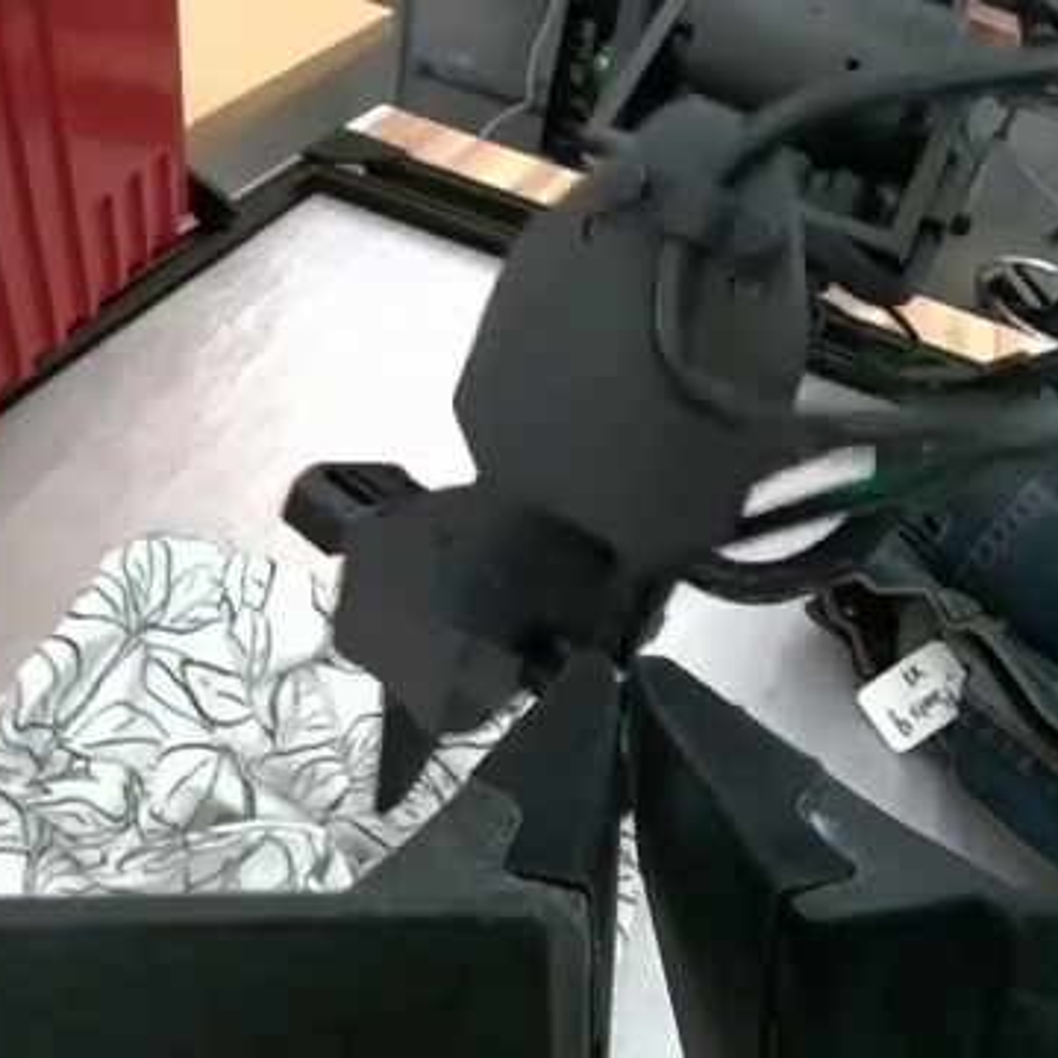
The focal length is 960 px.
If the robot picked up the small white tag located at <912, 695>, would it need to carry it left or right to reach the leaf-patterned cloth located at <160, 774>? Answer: left
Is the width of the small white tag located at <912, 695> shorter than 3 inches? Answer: Yes
